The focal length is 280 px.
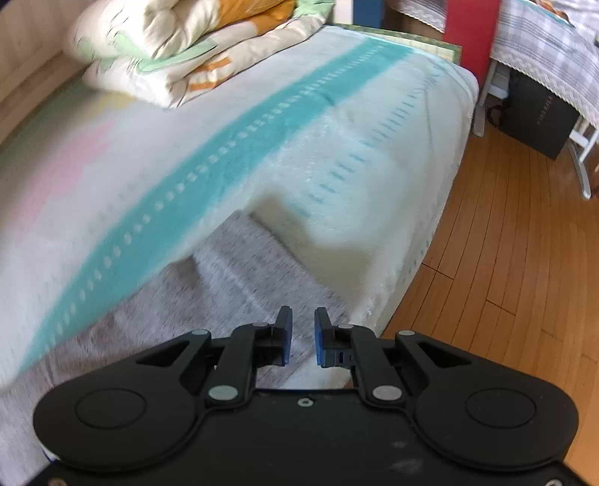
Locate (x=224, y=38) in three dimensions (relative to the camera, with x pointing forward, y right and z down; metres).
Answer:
(0.471, -0.187, -0.478)

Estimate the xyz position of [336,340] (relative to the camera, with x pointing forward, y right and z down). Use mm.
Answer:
(99, 11, 33)

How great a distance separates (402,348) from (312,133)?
363 millimetres

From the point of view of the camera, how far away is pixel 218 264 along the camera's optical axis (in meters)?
0.275

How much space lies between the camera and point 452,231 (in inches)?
30.00

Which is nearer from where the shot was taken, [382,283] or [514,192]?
[382,283]

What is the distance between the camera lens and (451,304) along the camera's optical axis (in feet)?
2.133

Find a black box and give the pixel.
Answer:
(539, 120)

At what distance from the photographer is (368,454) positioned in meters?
0.040

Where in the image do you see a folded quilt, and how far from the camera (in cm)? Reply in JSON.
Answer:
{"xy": [180, 45], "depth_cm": 41.8}

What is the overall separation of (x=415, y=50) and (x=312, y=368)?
0.777m

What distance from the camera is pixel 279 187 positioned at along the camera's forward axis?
12.99 inches

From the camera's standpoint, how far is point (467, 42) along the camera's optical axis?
1.619 feet

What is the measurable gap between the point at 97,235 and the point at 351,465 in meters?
0.428

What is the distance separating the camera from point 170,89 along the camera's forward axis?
17.44 inches

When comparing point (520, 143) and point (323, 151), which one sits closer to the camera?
point (323, 151)

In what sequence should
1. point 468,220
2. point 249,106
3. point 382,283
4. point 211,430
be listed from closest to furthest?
point 211,430 → point 382,283 → point 249,106 → point 468,220

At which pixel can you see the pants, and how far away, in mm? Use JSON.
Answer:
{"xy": [232, 269], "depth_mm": 272}

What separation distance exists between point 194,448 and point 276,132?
0.412 m

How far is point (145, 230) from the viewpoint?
31.8 centimetres

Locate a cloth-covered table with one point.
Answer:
[554,49]
